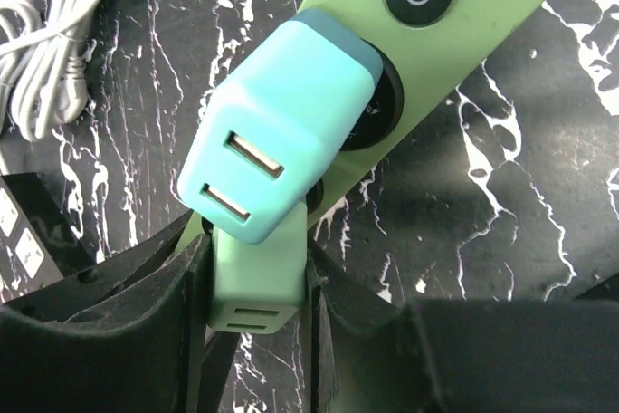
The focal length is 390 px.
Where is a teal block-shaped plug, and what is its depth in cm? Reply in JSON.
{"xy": [289, 102], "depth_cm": 8.2}
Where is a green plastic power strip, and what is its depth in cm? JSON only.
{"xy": [435, 52], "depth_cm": 9.9}
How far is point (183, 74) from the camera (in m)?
0.28
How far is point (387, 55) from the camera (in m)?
0.10
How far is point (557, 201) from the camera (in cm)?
17.6
